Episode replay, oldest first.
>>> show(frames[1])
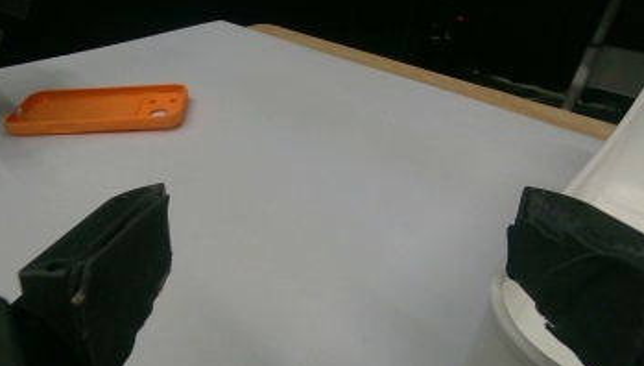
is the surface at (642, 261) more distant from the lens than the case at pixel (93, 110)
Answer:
no
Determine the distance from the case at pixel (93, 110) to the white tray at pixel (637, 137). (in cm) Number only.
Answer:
44.0
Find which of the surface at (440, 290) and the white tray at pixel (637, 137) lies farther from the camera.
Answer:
white tray at pixel (637, 137)
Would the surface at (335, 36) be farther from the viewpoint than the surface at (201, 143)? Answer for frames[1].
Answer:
yes
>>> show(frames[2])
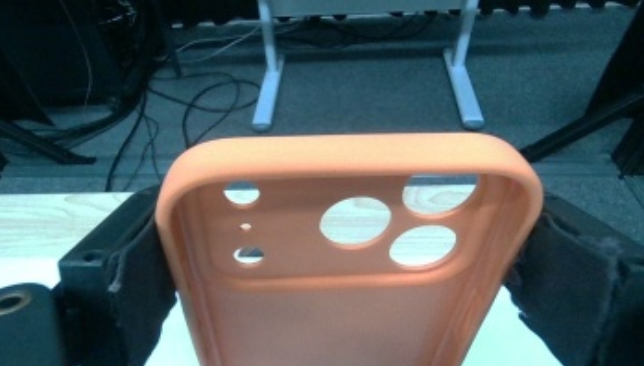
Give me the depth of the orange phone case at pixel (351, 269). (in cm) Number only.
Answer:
9.3
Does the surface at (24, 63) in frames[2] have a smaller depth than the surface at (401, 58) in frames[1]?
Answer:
yes
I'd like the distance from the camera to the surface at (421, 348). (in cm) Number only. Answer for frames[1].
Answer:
19.5
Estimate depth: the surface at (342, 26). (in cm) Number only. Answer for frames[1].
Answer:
161.9
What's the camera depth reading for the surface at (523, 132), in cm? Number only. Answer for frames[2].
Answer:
140.9
